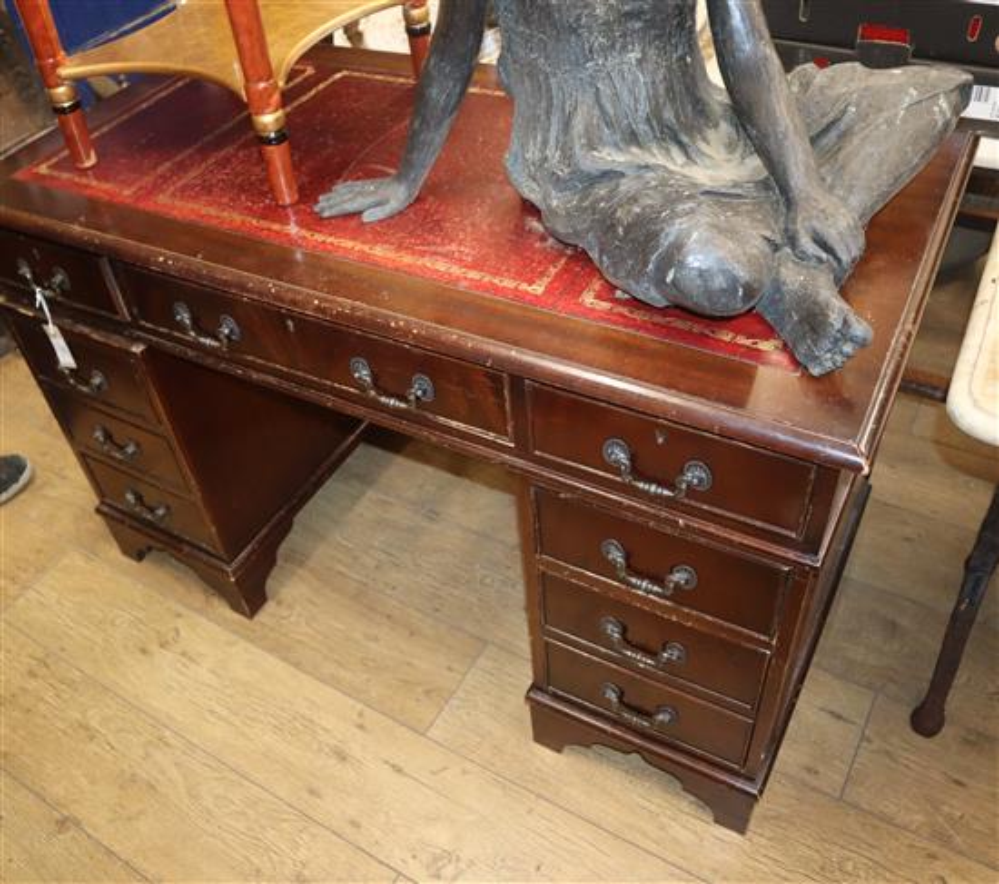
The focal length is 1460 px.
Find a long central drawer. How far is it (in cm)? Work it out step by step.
Position in the image: (324, 353)
Edge pixels: (124, 291), (509, 418)
Size in the image = √((509 - 124)² + (418 - 291)²) = 405 px
Physical size ≈ 46.6 cm
Depth = focal length × physical size / size in the image = 1460 × 46.6 / 405 = 168.0 cm
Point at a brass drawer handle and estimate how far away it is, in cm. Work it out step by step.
Position in the image: (680, 487)
Edge pixels: (603, 458), (709, 489)
Size in the image = √((709 - 603)² + (489 - 458)²) = 110 px
Physical size ≈ 11.4 cm
Depth = focal length × physical size / size in the image = 1460 × 11.4 / 110 = 151.3 cm
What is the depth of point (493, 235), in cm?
166.1
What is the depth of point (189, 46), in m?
1.912
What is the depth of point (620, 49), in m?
1.535
